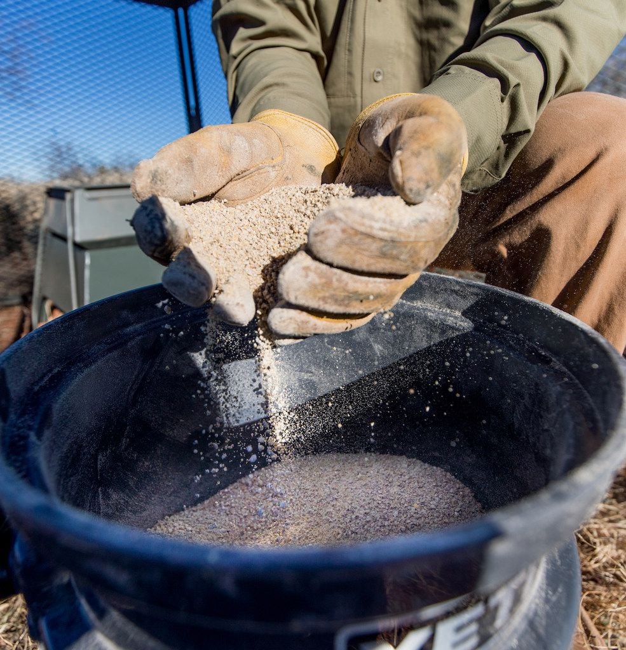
The camera sees the jacket cuff at (473, 115) at a depth of 47.5 centimetres.
